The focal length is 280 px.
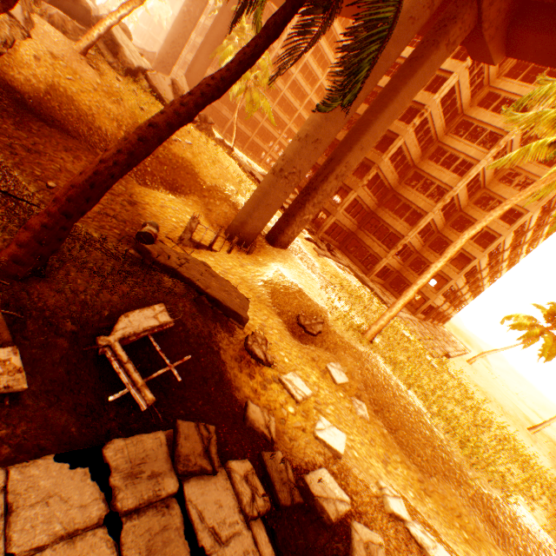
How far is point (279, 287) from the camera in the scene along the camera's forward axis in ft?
43.0

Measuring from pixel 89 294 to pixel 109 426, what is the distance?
2104mm

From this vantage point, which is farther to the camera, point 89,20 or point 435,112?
point 435,112

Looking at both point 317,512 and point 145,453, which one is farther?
point 317,512

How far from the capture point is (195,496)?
3.65 metres

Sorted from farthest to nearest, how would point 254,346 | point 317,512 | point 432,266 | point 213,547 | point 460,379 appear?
1. point 460,379
2. point 432,266
3. point 254,346
4. point 317,512
5. point 213,547

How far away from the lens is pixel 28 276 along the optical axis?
13.6 feet

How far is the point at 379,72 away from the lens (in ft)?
42.5

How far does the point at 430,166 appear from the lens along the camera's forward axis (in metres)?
27.9

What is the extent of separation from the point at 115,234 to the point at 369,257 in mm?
36658

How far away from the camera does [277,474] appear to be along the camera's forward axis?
5164 millimetres

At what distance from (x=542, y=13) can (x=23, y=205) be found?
23.4 meters

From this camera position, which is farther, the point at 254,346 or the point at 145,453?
the point at 254,346

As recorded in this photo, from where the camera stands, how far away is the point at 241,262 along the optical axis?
14375 mm

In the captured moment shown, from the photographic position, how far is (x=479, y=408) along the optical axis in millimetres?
18406

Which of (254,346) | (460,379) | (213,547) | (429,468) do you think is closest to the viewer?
(213,547)

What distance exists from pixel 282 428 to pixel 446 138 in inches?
1248

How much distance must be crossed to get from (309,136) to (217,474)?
13857mm

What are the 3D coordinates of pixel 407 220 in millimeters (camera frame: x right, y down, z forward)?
(17649, -7903, 38031)

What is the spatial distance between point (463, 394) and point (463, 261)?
24896 millimetres

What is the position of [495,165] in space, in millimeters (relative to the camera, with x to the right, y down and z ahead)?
(10329, -5340, 13195)

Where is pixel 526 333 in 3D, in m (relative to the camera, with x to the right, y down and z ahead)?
(25.18, 5.58, 28.12)

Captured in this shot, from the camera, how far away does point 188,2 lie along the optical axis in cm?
2570
